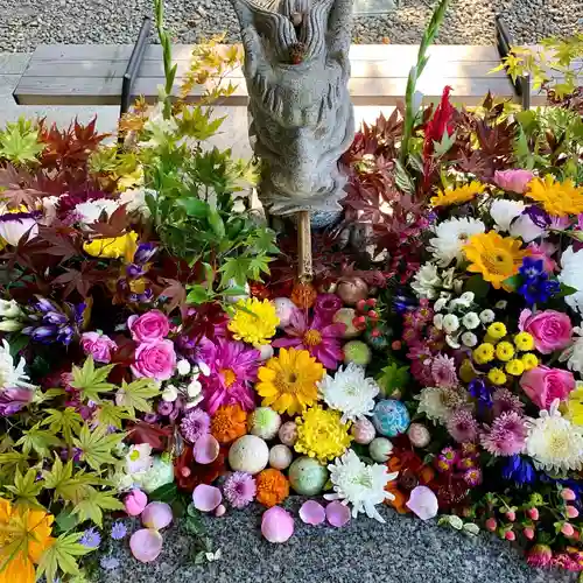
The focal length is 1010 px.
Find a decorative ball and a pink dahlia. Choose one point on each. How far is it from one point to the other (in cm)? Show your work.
Decorative ball: pixel (248, 455), depth ≈ 133.2 cm
Pink dahlia: pixel (229, 373), depth ≈ 135.6 cm
Difference across the image ≈ 10.9 cm
Depth difference = 135.6 − 133.2 = 2.4 cm
Straight-line distance = √(difference across the image² + depth difference²) = √(10.9² + 2.4²) = 11.2 cm
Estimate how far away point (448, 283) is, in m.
1.32
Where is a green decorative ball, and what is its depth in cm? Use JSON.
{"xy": [308, 476], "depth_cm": 132.0}
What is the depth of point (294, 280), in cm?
144.7
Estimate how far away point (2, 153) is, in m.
1.48
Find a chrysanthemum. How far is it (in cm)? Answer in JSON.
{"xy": [360, 484], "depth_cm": 130.0}
